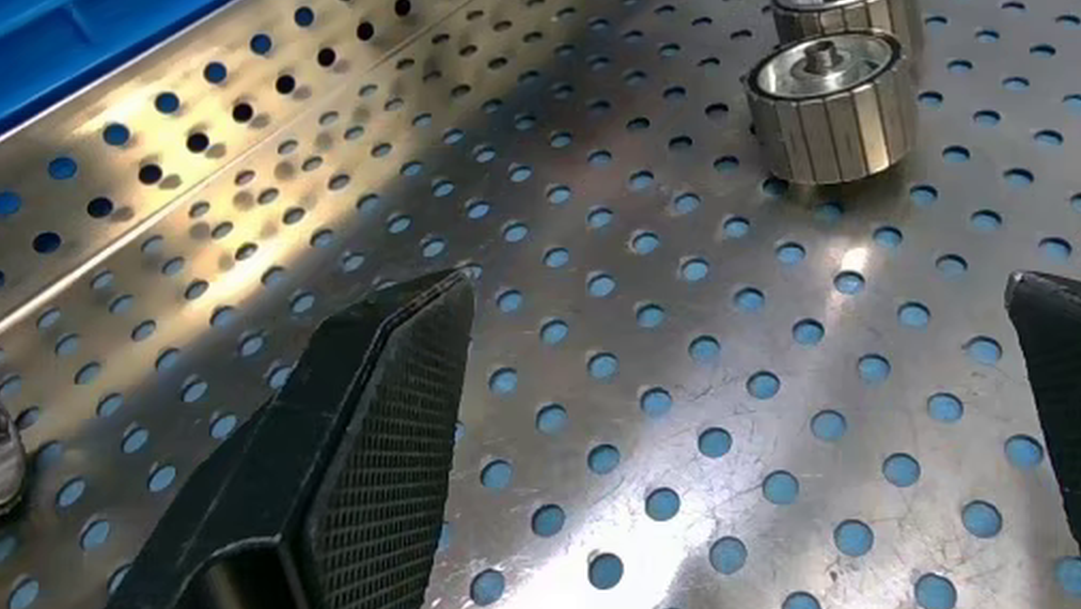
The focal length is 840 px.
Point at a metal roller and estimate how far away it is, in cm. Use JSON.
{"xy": [832, 101], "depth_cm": 17.2}
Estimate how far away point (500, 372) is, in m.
0.18
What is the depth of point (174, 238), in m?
0.23
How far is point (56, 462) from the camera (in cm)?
18.2
